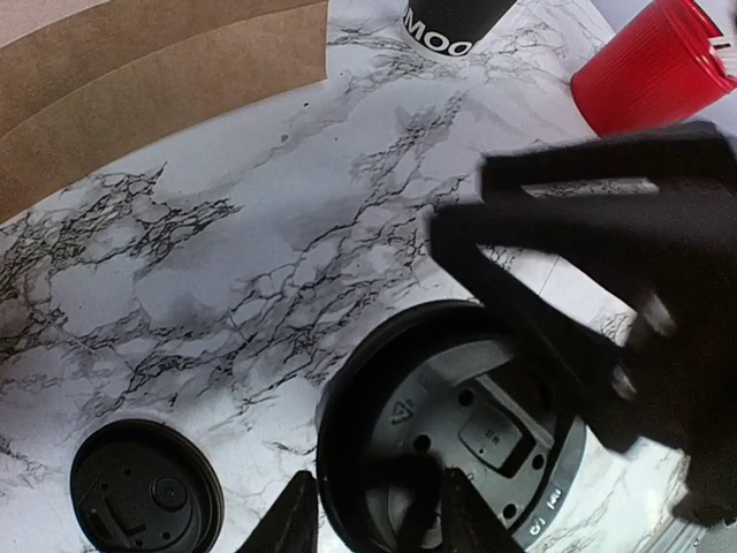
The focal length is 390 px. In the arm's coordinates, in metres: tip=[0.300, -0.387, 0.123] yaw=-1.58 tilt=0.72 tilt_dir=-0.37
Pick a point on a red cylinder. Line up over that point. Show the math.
Red cylinder: pixel (656, 74)
Where the gripper would land: (379, 486)
Gap right in the image: about 0.257 m
Gap up in the image: about 0.254 m
Image right, in the arm's axes = (cos(yaw), sin(yaw)) = (cos(-1.58), sin(-1.58)) = (-0.009, -1.000)
Image up, in the arm's axes = (-sin(yaw), cos(yaw)) = (1.000, -0.009)
Move = gap right * image right + gap up * image up = 0.257 * (-0.009, -1.000) + 0.254 * (1.000, -0.009) = (0.252, -0.259) m
Target = tip + move = (0.300, -0.387) + (0.252, -0.259) = (0.552, -0.646) m
Distance to move = sqrt(0.252^2 + (-0.259)^2) = 0.361 m
Lined up already (within 0.02 m)? 0.361 >= 0.02, so no
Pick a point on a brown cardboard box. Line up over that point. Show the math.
Brown cardboard box: pixel (111, 77)
Where the gripper would land: (379, 486)
Gap right in the image: about -0.126 m
Gap up in the image: about 0.172 m
Image right, in the arm's axes = (cos(yaw), sin(yaw)) = (cos(-1.58), sin(-1.58)) = (-0.009, -1.000)
Image up, in the arm's axes = (-sin(yaw), cos(yaw)) = (1.000, -0.009)
Move = gap right * image right + gap up * image up = -0.126 * (-0.009, -1.000) + 0.172 * (1.000, -0.009) = (0.173, 0.124) m
Target = tip + move = (0.300, -0.387) + (0.173, 0.124) = (0.473, -0.263) m
Distance to move = sqrt(0.173^2 + 0.124^2) = 0.213 m
Lined up already (within 0.02 m)? 0.213 >= 0.02, so no
